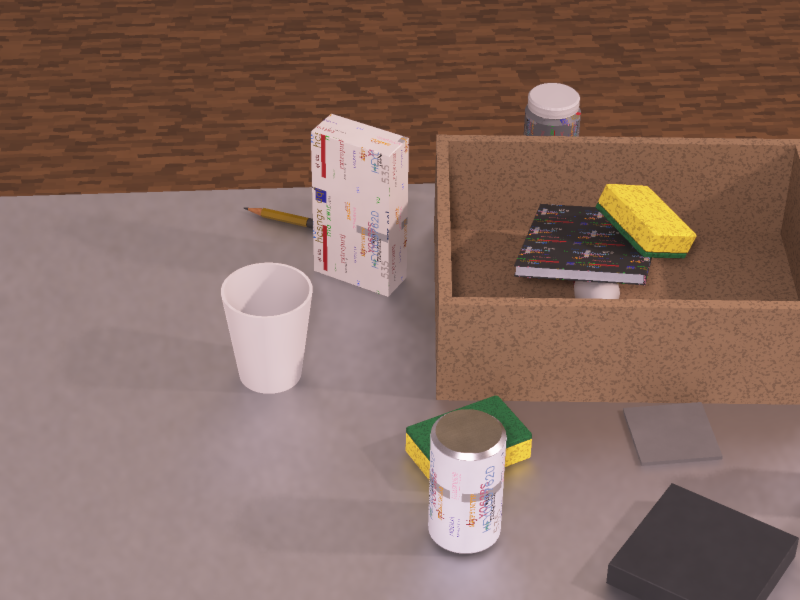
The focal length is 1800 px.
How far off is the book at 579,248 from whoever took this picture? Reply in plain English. The book at 579,248 sits about 1.84 m away.
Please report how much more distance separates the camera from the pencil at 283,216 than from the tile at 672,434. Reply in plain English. The gap is 0.27 m.
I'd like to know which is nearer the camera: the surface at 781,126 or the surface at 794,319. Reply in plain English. The surface at 794,319 is closer.
